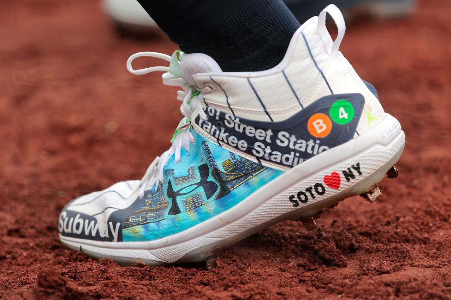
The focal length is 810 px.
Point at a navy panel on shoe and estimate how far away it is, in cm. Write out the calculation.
Pixel: (283, 133)
Opposite edges: (206, 133), (356, 126)
Size in the image = sqrt((356 - 206)^2 + (133 - 126)^2) = 150 px
Physical size: about 12.6 cm
Depth = focal length * physical size / size in the image = 810 * 12.6 / 150 = 68.0 cm
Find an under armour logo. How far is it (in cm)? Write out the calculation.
Pixel: (191, 188)
Opposite edges: (168, 212), (209, 173)
Size in the image = sqrt((209 - 168)^2 + (212 - 173)^2) = 57 px
Physical size: about 5.0 cm
Depth = focal length * physical size / size in the image = 810 * 5.0 / 57 = 71.1 cm
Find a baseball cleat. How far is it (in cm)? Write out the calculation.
Pixel: (245, 154)
Opposite edges: (72, 248), (372, 86)
Size in the image = sqrt((372 - 72)^2 + (248 - 86)^2) = 341 px
Physical size: about 29.1 cm
Depth = focal length * physical size / size in the image = 810 * 29.1 / 341 = 69.1 cm
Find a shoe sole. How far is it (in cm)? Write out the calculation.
Pixel: (270, 201)
Opposite edges: (73, 249), (403, 147)
Size in the image = sqrt((403 - 73)^2 + (249 - 147)^2) = 345 px
Physical size: about 29.4 cm
Depth = focal length * physical size / size in the image = 810 * 29.4 / 345 = 69.0 cm
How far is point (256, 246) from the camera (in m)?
0.76
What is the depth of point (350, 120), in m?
0.67
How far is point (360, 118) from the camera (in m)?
0.68
